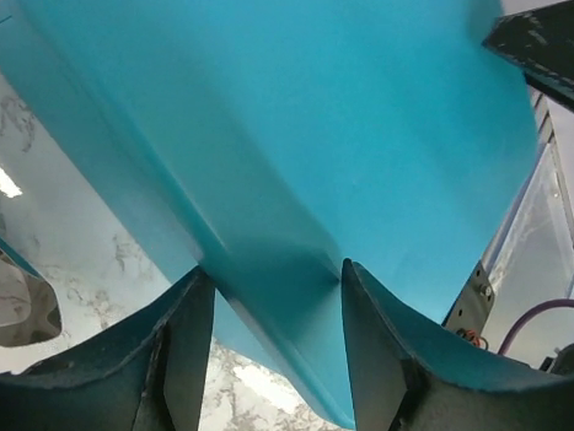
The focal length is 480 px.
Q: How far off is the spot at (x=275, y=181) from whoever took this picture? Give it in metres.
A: 0.135
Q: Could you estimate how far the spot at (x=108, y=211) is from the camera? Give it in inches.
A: 7.2
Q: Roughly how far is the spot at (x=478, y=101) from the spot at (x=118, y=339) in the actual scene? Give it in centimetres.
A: 17.6
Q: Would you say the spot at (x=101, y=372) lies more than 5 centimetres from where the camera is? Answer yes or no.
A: Yes.
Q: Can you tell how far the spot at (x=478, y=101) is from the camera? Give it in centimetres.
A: 20.4
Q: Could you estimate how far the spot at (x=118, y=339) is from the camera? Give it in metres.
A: 0.087
